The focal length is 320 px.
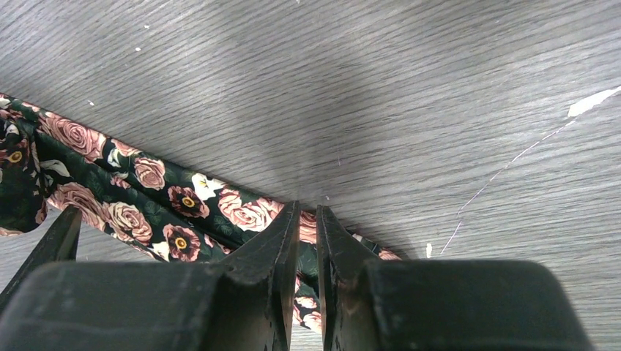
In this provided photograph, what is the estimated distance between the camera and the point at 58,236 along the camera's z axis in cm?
15.9

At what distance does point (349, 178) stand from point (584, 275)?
110mm

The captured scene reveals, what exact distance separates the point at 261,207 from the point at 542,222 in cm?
12.5

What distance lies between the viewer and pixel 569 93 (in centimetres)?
10.9

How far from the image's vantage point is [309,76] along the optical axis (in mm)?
129

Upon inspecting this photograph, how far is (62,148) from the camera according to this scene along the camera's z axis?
172mm

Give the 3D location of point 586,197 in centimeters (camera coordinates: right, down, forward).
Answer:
(10.7, 0.8, 12.2)

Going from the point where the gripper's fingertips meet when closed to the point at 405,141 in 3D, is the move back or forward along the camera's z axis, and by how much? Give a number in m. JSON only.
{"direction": "back", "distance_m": 0.019}

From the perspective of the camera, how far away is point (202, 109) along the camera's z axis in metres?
0.148

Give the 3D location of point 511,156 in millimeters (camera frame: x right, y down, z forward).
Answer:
(78, -8, 123)

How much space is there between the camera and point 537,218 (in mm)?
131

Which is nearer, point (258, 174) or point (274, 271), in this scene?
point (274, 271)

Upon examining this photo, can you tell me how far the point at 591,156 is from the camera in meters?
0.116

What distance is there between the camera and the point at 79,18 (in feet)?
0.473

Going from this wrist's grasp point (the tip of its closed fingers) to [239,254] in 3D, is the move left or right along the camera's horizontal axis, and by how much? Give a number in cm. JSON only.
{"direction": "left", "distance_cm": 1.7}

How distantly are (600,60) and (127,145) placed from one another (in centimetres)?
20.3

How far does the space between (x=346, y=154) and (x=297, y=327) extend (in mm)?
122

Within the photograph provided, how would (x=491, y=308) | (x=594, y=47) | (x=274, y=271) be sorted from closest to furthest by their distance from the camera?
(x=491, y=308)
(x=274, y=271)
(x=594, y=47)

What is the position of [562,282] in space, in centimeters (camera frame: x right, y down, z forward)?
(11.2, 4.8, 14.0)

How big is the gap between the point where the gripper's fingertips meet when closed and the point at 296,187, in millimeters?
13

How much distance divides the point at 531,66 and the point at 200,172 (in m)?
0.150

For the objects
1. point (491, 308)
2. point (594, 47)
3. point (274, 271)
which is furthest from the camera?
point (594, 47)

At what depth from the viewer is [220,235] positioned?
0.562 ft

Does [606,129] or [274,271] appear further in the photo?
[606,129]

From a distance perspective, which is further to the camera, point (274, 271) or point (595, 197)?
point (595, 197)

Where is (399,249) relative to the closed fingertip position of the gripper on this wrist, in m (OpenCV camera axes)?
(0.046, 0.019, 0.005)
